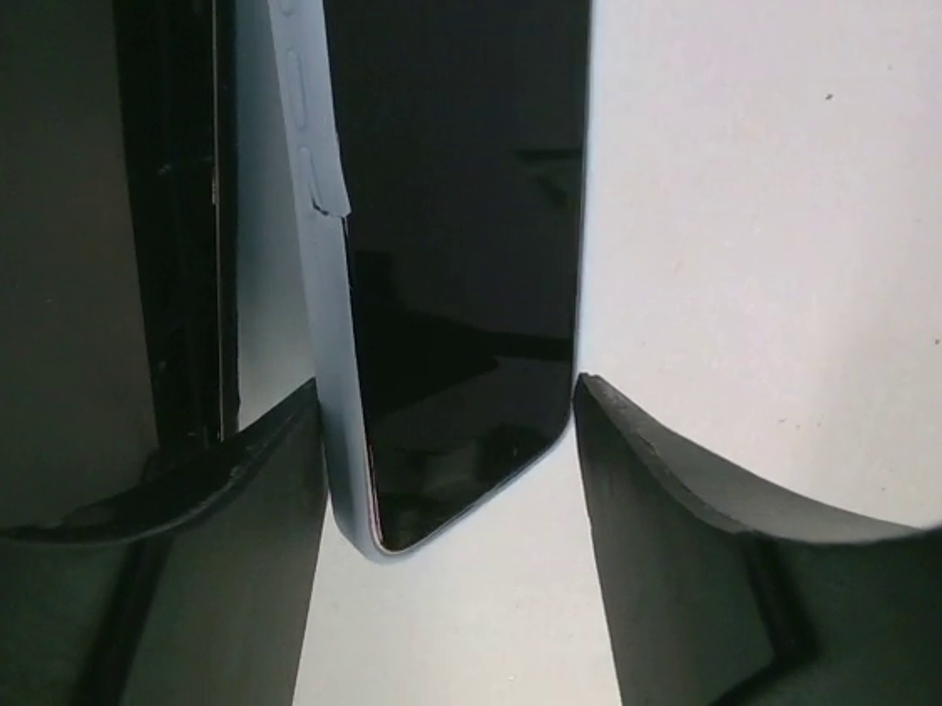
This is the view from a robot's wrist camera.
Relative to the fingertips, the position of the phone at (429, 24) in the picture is higher.
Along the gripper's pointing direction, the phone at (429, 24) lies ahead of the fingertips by 3 cm.
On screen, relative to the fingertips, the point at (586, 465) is lower.
